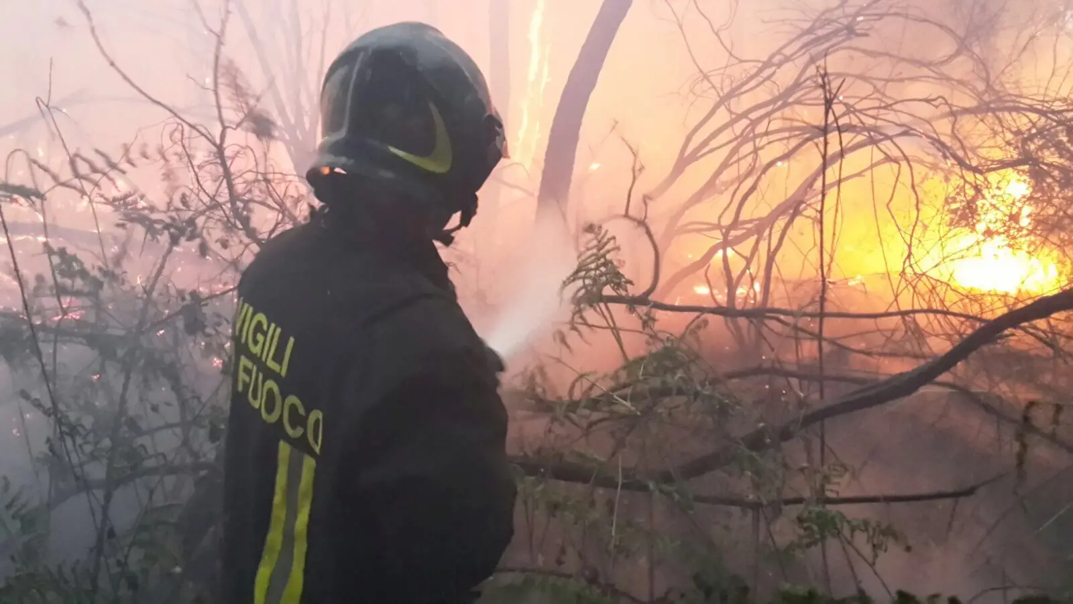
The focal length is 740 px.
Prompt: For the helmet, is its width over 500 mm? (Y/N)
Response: N.

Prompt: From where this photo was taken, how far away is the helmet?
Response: ~1080 mm.

